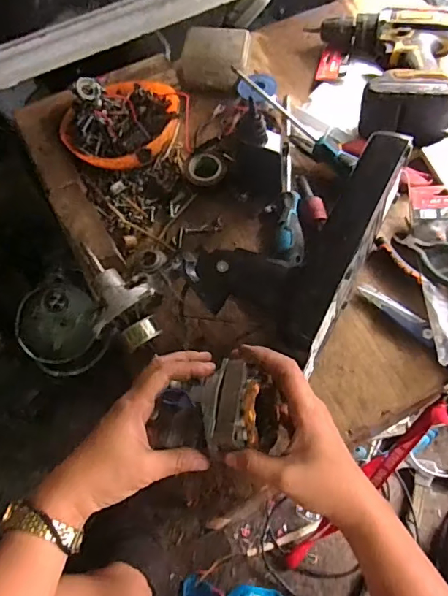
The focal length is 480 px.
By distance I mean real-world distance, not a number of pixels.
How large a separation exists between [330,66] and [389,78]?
132mm

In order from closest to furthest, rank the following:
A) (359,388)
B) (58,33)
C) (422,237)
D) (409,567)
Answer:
(409,567) < (359,388) < (422,237) < (58,33)

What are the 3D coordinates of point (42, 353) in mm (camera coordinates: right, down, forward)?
(-254, 79, 705)

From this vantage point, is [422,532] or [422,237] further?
[422,532]

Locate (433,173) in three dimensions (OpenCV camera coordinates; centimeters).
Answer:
(26.4, -15.6, 58.9)

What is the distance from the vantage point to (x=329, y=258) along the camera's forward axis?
0.449m

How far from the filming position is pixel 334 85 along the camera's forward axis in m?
0.684

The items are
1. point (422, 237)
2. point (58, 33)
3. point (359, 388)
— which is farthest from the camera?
point (58, 33)

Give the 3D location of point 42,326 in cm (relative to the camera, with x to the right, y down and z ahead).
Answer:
(-25.5, 4.1, 70.5)

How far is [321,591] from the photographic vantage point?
69.1 centimetres

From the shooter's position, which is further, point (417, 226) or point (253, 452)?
point (417, 226)

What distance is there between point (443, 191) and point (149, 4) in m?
0.482

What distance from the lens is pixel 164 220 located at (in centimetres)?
61.9

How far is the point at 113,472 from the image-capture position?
371 mm

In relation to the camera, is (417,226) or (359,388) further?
(417,226)

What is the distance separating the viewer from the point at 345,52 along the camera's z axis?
71.8 cm

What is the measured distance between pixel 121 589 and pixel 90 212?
1.488 feet

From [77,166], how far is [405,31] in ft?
1.615

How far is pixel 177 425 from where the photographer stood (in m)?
0.423

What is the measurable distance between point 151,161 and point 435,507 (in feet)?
2.163

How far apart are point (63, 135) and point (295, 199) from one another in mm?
312

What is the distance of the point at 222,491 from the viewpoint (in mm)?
463

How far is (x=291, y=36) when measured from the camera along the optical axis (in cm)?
75.1
